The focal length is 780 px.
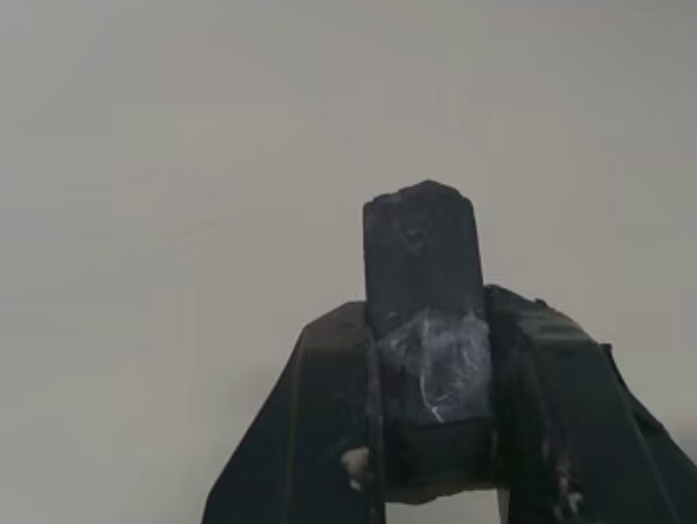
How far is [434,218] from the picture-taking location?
0.094 meters

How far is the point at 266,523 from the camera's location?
0.203 ft

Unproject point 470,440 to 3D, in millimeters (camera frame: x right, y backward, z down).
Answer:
(13, -82, 19)

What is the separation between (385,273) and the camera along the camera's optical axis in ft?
0.296

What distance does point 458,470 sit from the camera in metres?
0.084

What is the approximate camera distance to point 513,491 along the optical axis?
77 mm

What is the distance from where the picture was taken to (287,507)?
62 mm

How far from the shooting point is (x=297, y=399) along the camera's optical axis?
0.240ft

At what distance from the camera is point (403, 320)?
87 mm

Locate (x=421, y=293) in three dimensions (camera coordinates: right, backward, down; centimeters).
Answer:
(0.8, -8.9, 0.4)

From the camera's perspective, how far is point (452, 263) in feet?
0.299
